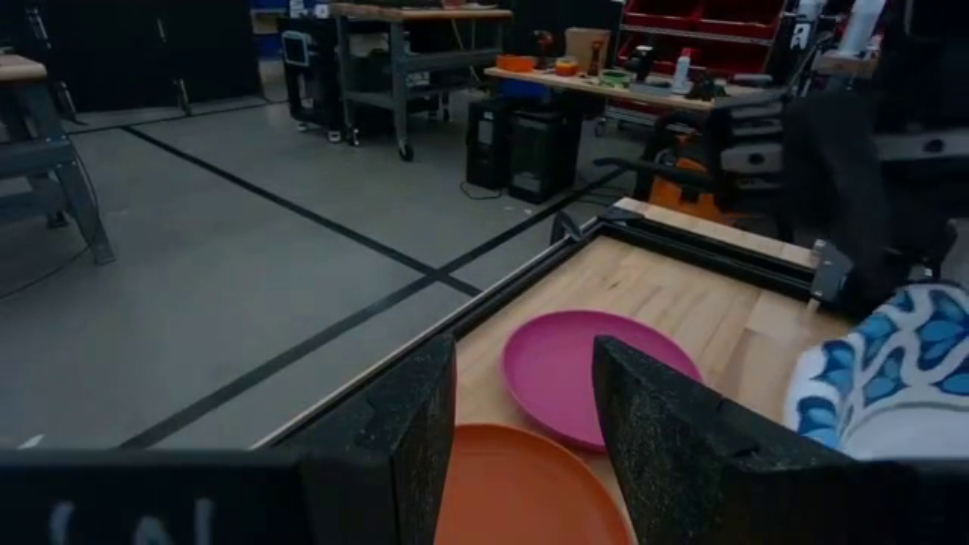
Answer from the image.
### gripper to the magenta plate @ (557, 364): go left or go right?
For the magenta plate @ (557, 364), it's right.

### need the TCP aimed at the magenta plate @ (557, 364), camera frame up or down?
Go down to aim at the magenta plate @ (557, 364).

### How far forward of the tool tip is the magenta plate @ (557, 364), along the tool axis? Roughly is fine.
14 in or so.

